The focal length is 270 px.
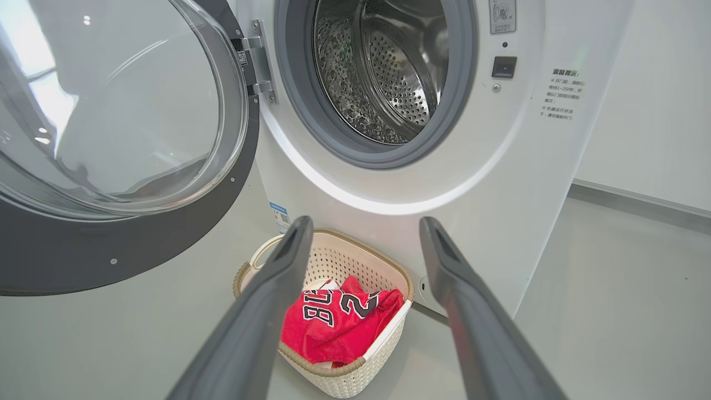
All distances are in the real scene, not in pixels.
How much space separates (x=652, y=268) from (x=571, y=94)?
2.176ft

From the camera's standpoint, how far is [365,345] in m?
0.460

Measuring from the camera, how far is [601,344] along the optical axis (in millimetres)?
492

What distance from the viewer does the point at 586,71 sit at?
0.242 metres

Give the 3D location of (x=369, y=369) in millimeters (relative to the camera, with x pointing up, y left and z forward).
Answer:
(-223, -20, 411)

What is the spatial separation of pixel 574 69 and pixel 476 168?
0.143 metres

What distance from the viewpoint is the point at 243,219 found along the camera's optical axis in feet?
3.041

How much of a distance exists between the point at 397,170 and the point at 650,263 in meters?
0.704

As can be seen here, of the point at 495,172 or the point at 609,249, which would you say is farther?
the point at 609,249

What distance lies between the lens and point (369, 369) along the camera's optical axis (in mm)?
407

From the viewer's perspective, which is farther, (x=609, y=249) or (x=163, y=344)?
(x=609, y=249)

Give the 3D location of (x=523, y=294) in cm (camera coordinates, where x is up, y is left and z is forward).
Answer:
(-10.8, -25.1, 40.6)

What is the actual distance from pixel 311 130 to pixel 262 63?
0.139 meters

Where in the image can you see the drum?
(384, 73)

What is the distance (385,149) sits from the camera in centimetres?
44.7

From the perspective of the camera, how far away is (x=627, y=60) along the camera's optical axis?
631 mm

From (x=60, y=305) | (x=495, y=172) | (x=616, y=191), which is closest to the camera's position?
(x=495, y=172)

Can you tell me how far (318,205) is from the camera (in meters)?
0.574
